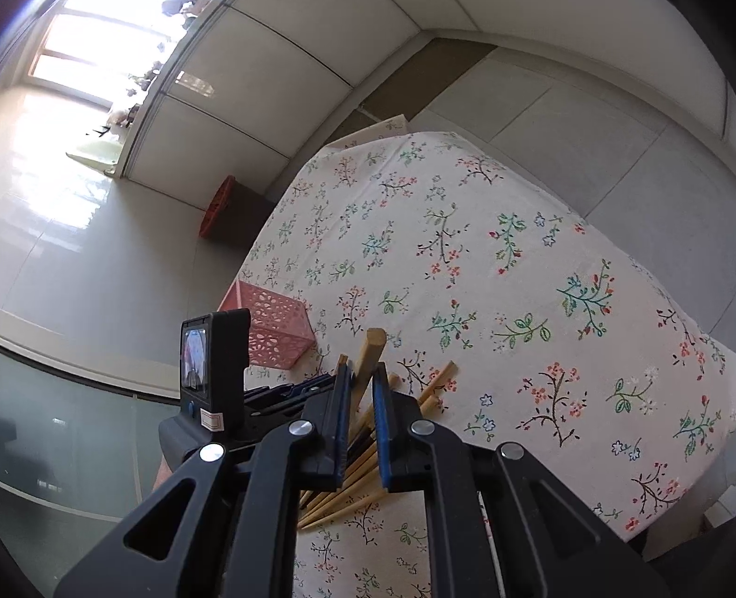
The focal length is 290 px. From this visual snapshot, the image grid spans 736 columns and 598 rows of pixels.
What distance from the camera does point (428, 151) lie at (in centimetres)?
29.9

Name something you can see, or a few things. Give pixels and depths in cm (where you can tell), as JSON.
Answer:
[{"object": "flowered cloth", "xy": [505, 274], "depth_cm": 20.5}, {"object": "glass panel", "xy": [63, 436]}, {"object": "wooden chopstick", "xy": [369, 351], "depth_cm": 11.0}, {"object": "red basket", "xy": [278, 327], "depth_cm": 31.1}]

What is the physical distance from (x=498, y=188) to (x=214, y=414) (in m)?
0.280

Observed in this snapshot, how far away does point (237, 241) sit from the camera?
99.4 centimetres

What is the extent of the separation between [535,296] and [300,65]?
111.6 cm

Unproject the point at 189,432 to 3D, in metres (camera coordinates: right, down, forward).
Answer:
(-0.119, 0.089, 0.149)

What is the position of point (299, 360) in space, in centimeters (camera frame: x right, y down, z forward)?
(-8.7, 7.8, 35.5)

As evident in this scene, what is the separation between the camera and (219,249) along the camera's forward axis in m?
1.042

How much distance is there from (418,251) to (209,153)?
1088mm

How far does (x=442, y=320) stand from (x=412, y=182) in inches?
6.50

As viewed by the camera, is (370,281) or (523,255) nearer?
(523,255)

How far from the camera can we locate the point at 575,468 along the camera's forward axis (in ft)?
0.414

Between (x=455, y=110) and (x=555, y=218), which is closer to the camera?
(x=555, y=218)

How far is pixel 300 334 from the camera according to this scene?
32.9 cm

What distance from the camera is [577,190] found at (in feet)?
1.288

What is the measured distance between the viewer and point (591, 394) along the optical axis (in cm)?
13.7

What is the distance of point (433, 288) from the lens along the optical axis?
0.249 m

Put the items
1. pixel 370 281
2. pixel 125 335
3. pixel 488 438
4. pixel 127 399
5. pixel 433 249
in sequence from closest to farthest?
pixel 488 438, pixel 433 249, pixel 370 281, pixel 127 399, pixel 125 335
